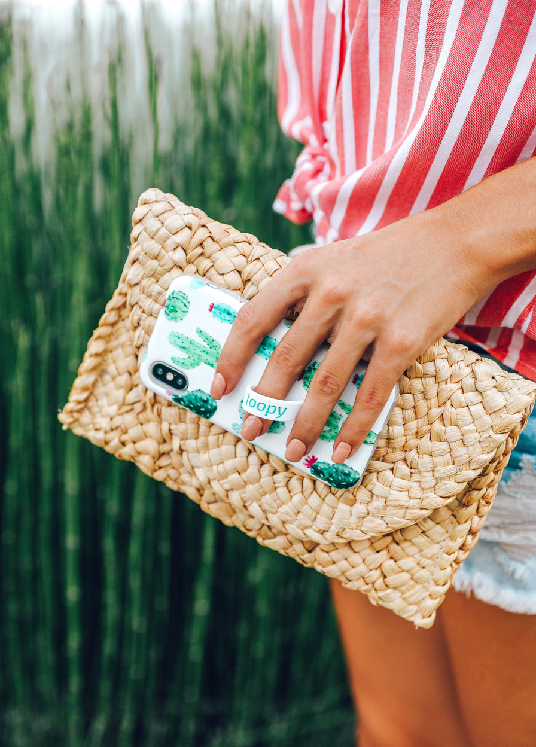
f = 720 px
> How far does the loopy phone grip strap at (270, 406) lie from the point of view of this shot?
Approximately 14.8 in.
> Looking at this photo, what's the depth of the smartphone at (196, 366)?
Approximately 16.5 in.
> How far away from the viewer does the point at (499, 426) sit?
Approximately 14.5 in.
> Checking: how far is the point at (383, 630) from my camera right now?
Approximately 20.3 in.
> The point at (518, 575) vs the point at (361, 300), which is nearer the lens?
The point at (361, 300).
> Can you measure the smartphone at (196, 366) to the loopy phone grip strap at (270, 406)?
Approximately 2.6 in.
